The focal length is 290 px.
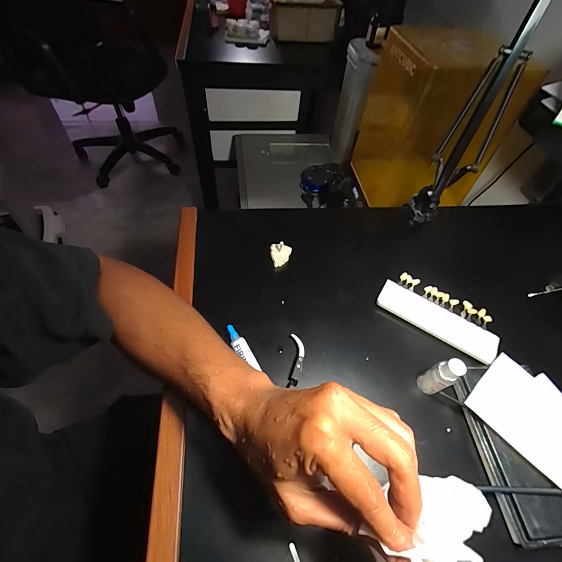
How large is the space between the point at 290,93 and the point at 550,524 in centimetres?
107.1

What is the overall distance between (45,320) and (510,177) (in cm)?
80.6

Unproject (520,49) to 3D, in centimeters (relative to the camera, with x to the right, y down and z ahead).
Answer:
(26.8, -25.8, 32.9)

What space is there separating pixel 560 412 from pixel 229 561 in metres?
0.35

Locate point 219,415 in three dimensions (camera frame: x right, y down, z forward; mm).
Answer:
(-48, 104, 228)

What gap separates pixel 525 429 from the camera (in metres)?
0.29

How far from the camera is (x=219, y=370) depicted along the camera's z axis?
24.5cm

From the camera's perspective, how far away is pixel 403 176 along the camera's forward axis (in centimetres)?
64.4

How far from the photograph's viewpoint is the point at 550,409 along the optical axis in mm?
305

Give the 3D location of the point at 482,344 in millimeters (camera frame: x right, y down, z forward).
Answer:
(246, 77, 359)

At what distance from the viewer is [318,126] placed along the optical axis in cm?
102.3

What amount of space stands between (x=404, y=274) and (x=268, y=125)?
2.676 feet

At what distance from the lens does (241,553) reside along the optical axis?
0.792ft

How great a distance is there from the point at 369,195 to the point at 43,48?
1.31 metres

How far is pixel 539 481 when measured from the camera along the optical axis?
0.27 meters

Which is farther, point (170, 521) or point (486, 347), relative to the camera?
point (486, 347)

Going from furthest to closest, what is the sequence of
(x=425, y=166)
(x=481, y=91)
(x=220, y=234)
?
(x=425, y=166) → (x=220, y=234) → (x=481, y=91)

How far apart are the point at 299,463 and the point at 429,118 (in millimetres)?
589

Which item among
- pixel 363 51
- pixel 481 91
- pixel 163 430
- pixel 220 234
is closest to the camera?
pixel 163 430

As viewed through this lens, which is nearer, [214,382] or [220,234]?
[214,382]

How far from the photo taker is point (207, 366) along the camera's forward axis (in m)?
0.25

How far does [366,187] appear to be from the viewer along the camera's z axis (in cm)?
69.1

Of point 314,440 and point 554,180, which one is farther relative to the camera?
point 554,180
